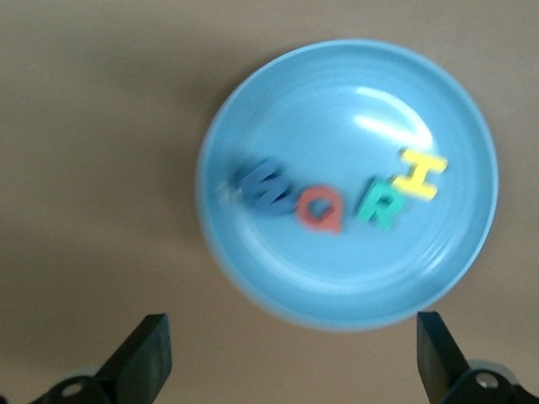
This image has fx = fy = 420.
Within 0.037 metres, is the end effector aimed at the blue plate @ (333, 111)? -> no
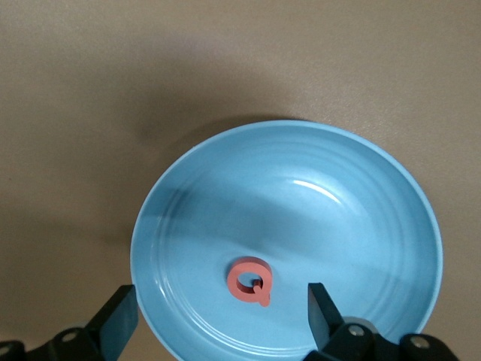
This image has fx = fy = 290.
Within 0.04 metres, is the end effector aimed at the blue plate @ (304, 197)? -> no
